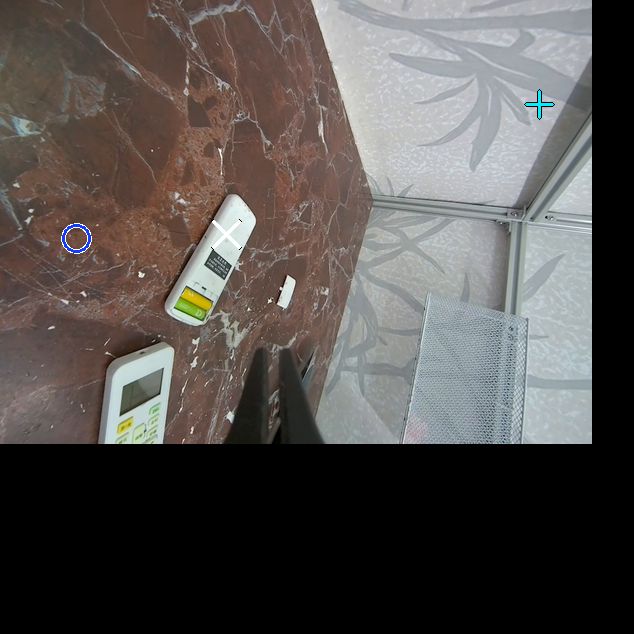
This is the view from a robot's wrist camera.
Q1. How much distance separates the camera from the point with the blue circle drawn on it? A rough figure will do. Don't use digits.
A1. Six inches.

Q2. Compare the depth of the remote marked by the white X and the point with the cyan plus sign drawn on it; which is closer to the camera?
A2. The remote marked by the white X.

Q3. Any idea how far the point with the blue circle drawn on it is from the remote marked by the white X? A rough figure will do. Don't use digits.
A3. Five inches.

